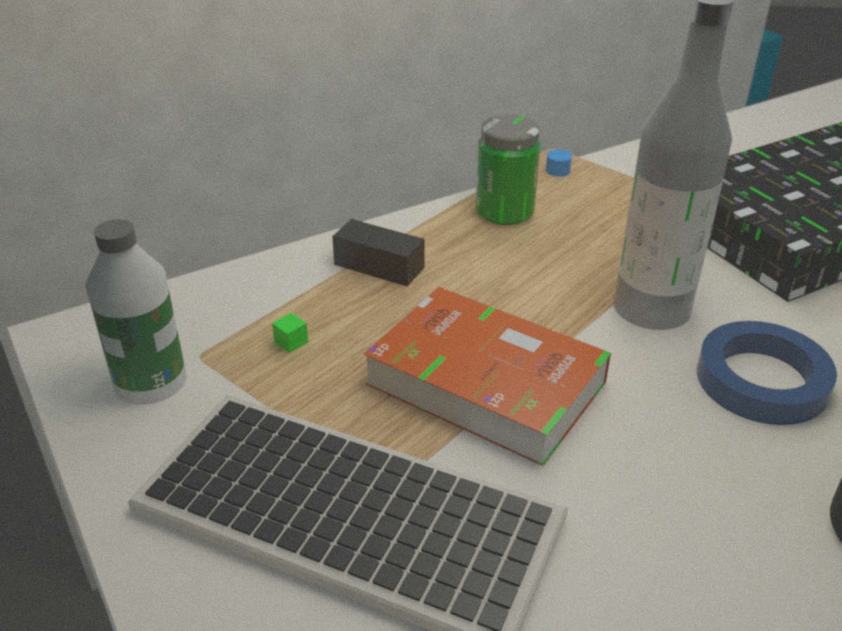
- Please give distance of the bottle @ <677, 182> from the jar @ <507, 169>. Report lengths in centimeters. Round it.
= 24
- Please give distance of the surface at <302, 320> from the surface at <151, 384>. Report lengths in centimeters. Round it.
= 15
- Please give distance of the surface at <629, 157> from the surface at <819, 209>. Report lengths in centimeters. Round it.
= 28
